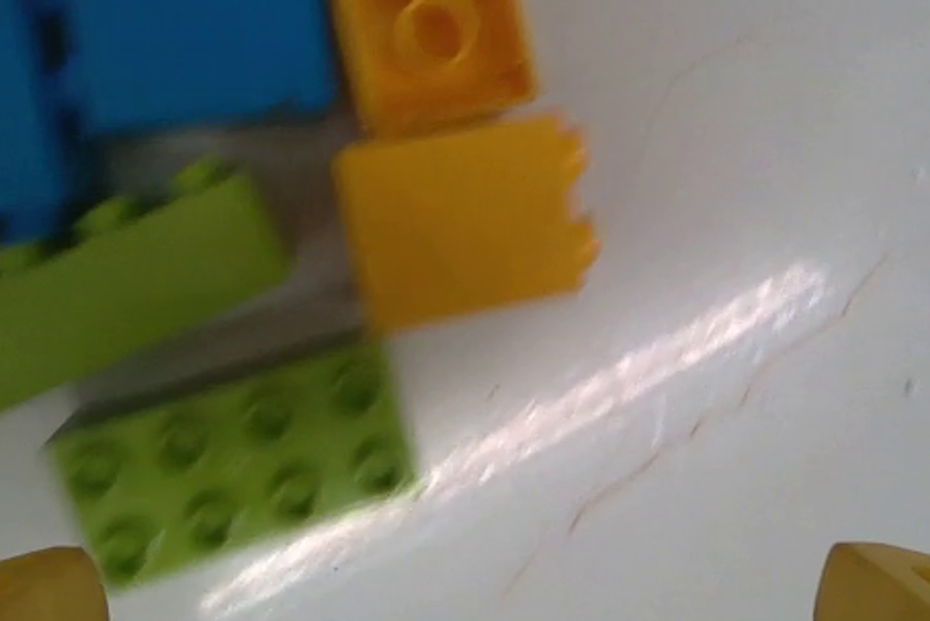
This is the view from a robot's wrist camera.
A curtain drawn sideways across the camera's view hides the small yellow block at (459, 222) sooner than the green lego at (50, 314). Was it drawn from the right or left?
Right.
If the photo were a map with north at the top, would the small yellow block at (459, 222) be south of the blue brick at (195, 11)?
Yes.
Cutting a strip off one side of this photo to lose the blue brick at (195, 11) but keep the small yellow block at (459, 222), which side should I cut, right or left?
Left.
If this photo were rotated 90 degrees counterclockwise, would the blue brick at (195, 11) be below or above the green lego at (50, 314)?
Above.
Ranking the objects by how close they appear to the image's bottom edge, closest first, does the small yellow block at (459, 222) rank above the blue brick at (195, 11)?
Yes.
